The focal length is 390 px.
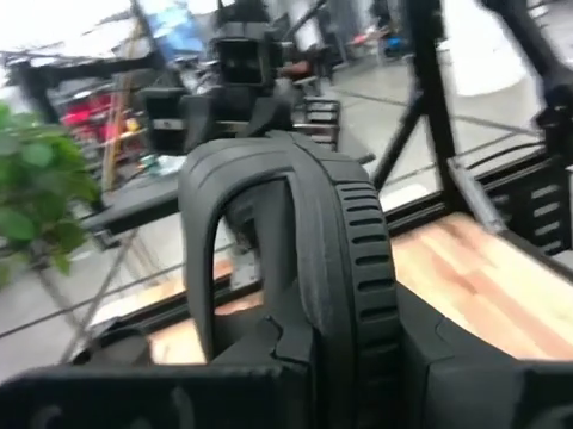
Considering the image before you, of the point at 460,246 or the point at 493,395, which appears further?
the point at 460,246

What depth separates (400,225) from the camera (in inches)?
30.92

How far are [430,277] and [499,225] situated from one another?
171 millimetres

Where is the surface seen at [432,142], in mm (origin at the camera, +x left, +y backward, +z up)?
(-262, -679, 129)

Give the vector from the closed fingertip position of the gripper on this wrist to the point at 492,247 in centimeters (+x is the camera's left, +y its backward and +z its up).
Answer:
(-35.3, -56.2, -3.9)

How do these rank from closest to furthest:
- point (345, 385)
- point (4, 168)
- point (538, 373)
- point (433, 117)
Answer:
point (538, 373), point (345, 385), point (4, 168), point (433, 117)

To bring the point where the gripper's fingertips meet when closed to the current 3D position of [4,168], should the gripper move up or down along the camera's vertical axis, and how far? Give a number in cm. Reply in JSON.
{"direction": "up", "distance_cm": 6.6}

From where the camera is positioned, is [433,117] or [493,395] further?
[433,117]

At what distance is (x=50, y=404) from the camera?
0.037 meters

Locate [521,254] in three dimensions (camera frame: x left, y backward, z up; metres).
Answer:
(-0.397, -0.631, -0.068)

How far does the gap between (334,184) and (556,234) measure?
0.866m

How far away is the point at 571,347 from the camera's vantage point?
452 mm

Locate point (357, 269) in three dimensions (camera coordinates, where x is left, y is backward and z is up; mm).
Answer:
(-14, -77, -11)

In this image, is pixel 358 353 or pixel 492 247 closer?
pixel 358 353

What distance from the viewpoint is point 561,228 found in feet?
2.496

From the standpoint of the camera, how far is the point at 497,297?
56.9cm

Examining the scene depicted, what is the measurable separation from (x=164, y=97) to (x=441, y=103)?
0.480 m

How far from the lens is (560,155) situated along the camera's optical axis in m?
0.758

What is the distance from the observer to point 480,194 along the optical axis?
2.305 ft

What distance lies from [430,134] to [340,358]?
26.37 inches

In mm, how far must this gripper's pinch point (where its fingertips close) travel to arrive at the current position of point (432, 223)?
753

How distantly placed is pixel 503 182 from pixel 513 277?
239mm

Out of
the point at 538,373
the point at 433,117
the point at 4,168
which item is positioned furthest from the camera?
the point at 433,117

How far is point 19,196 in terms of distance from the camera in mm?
410

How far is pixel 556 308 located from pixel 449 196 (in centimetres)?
27.5

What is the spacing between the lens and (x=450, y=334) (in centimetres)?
6.6

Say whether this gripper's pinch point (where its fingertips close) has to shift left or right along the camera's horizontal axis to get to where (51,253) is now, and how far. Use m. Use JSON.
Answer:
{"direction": "left", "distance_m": 0.272}
